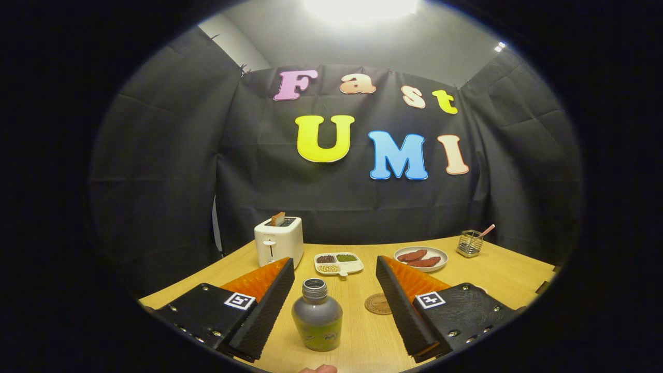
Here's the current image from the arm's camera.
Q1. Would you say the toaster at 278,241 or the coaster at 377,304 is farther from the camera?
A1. The toaster.

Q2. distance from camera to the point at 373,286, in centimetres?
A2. 38.3 centimetres.

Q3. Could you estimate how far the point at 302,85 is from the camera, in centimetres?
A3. 83.0 centimetres.

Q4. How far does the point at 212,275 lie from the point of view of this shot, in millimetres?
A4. 348 millimetres.

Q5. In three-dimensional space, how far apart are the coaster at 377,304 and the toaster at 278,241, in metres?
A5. 0.319 metres.

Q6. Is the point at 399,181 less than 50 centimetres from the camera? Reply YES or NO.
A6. NO.

